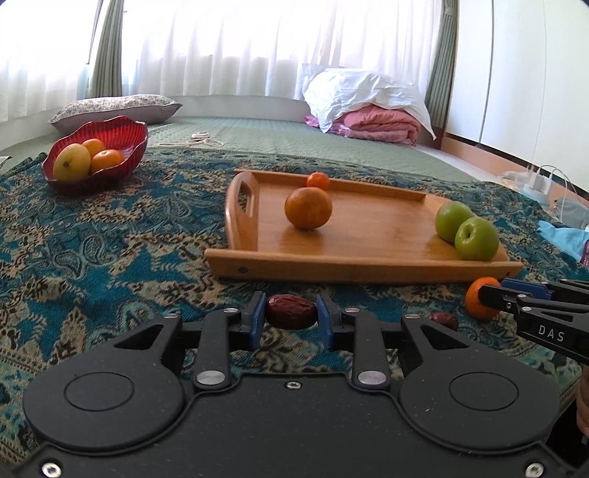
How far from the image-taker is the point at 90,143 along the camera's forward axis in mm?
383

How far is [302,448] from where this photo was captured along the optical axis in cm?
3.9

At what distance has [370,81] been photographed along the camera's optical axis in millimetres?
1312

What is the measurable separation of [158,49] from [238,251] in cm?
174.9

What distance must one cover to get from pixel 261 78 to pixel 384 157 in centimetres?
101.4

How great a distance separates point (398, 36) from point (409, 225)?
1.78m

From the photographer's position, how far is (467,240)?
0.898 ft

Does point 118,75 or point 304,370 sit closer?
point 304,370

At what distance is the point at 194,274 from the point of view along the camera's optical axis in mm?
222

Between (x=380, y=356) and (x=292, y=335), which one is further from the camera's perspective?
(x=292, y=335)

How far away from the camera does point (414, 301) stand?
228mm

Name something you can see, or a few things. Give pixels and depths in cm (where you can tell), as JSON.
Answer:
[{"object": "red bowl", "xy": [122, 126], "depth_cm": 46.0}, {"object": "dark red date", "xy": [291, 311], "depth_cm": 12.6}, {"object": "cloth", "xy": [110, 239], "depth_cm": 24.8}, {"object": "pillow", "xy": [114, 108], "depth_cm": 98.3}, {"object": "tray", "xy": [361, 239], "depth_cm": 31.0}, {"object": "small tangerine", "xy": [318, 181]}]

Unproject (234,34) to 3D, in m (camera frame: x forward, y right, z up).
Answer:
(1.323, -0.350, 1.191)

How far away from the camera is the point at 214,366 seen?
6.5 cm

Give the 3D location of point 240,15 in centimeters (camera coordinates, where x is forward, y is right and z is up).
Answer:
(126.3, -31.3, 131.1)

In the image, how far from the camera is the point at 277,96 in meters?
1.56

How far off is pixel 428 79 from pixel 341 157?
1.41m

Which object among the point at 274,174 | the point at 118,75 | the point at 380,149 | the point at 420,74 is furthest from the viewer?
the point at 420,74
